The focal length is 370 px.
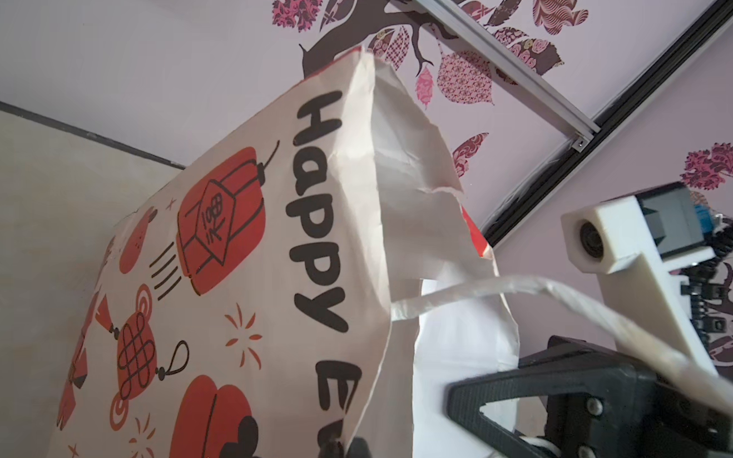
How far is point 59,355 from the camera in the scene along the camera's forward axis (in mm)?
334

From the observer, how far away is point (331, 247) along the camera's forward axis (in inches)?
4.43

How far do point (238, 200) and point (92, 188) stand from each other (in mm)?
482

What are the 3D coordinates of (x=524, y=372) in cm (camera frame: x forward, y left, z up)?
(18.4, -7.6, -6.6)

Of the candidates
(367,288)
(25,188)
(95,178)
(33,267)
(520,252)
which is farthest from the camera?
(520,252)

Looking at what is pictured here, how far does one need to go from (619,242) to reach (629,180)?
0.831m

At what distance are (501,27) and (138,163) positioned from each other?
26.27 inches

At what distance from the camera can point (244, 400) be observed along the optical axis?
0.113 m

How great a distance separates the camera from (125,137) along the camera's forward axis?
2.021 feet

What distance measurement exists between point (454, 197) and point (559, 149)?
96.0 cm

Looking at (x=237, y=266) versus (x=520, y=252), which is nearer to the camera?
(x=237, y=266)

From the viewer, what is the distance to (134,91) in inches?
22.80

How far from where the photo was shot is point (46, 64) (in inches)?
20.35

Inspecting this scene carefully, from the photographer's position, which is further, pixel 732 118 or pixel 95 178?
pixel 732 118

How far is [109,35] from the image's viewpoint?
52.5 cm

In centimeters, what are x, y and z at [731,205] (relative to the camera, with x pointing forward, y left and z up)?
(73.1, -65.5, 3.6)

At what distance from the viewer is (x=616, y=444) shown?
169mm

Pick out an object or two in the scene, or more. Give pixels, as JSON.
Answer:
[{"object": "string handle", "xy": [551, 292]}]
